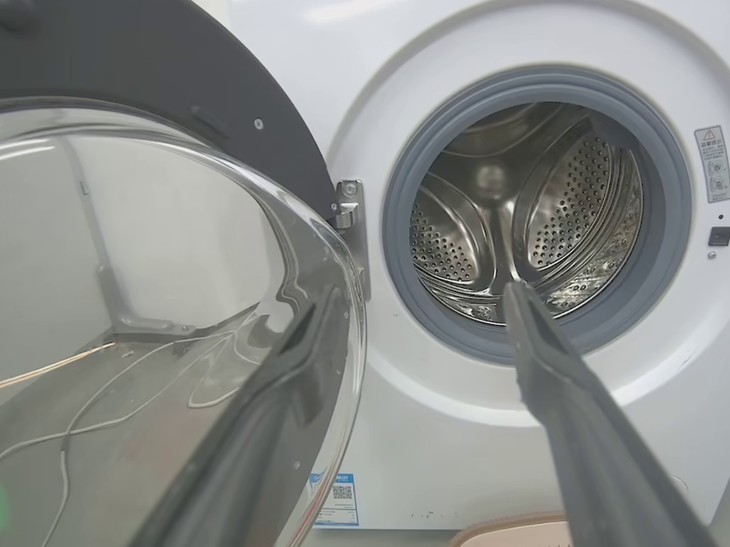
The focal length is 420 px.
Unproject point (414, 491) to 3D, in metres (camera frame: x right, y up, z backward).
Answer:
(0.070, -0.311, -0.595)

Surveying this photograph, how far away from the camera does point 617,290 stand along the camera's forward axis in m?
0.483

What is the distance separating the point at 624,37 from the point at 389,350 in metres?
0.421

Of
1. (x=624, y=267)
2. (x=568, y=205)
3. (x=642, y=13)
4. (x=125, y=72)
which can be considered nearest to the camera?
(x=125, y=72)

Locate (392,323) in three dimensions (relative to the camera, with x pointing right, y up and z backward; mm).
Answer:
(33, -61, -518)

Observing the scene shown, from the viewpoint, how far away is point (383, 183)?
0.459 m

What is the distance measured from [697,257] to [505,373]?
26.2cm

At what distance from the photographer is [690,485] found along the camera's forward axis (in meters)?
0.521

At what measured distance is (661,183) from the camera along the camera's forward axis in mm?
405

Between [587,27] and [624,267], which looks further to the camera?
[624,267]

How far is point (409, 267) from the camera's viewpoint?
1.605 feet

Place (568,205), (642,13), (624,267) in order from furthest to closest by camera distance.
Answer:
(568,205), (624,267), (642,13)

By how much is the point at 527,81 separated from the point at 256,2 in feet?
0.868

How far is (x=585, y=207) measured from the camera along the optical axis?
0.787m

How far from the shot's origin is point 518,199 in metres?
0.804

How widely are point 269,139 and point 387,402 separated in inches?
13.90

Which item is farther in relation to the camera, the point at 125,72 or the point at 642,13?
the point at 642,13

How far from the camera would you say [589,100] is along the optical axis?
1.259ft

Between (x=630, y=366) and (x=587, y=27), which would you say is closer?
(x=587, y=27)

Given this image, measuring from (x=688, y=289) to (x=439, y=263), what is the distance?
47.9 centimetres

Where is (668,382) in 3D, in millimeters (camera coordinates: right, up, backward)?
(370, -135, -465)

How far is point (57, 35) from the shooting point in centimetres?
21.5

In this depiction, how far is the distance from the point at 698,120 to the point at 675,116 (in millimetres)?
25
